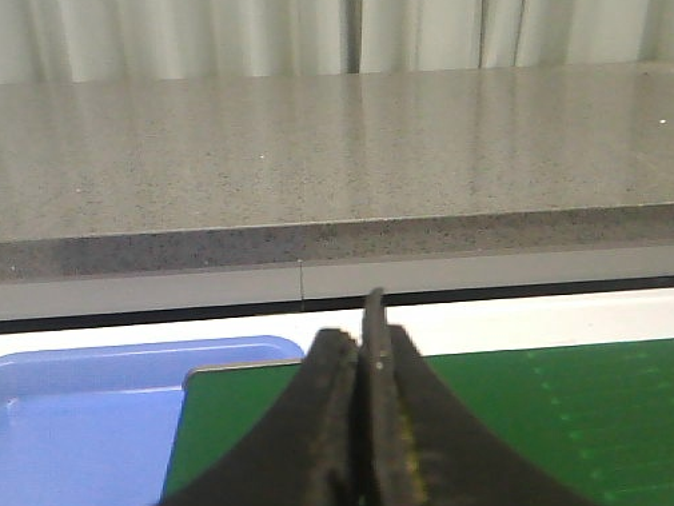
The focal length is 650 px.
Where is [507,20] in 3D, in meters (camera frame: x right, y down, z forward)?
(0.311, -0.423, 1.166)

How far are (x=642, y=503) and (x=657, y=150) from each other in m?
0.504

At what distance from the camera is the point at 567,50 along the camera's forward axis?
1241mm

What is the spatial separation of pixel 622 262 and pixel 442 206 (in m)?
0.191

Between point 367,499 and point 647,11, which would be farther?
point 647,11

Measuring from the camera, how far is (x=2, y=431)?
0.505 m

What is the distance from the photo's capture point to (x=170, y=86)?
3.761 feet

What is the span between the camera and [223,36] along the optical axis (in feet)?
3.867

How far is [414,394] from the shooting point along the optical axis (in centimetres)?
9.1

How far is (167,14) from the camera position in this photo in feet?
3.750

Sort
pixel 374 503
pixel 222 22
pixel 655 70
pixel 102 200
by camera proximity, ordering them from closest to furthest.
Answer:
pixel 374 503, pixel 102 200, pixel 655 70, pixel 222 22

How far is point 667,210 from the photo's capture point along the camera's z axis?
0.613 meters

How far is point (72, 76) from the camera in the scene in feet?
3.812

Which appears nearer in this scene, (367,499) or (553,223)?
(367,499)

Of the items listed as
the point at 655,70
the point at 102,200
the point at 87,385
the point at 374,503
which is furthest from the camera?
the point at 655,70

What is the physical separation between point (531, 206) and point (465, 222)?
6.7cm

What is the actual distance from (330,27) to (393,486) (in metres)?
1.179

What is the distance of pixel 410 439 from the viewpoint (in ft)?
0.260

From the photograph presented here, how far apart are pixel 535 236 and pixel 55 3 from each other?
0.921 meters

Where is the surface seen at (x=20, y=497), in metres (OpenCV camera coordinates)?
(-0.206, 0.159, 0.448)

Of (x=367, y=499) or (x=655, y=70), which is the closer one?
(x=367, y=499)

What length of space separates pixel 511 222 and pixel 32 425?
1.427ft

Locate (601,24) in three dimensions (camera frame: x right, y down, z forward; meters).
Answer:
(0.498, -0.430, 1.205)
